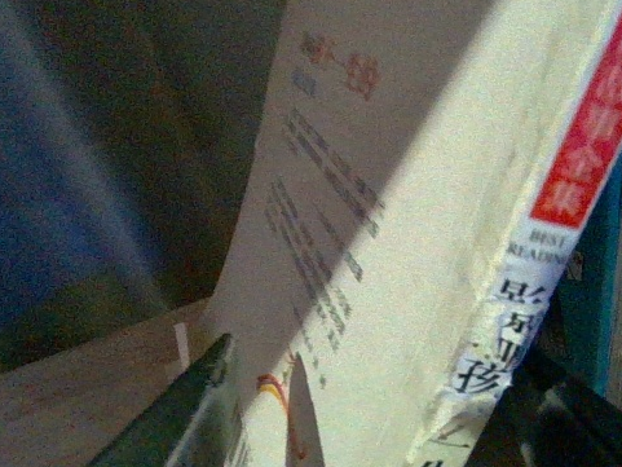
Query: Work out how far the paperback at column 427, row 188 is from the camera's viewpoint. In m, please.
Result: 0.085
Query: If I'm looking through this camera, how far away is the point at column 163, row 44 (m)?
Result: 0.383
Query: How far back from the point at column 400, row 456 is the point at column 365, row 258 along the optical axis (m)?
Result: 0.020
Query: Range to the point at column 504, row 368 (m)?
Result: 0.078
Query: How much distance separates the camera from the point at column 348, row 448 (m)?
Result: 0.100
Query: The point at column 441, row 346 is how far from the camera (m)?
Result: 0.078
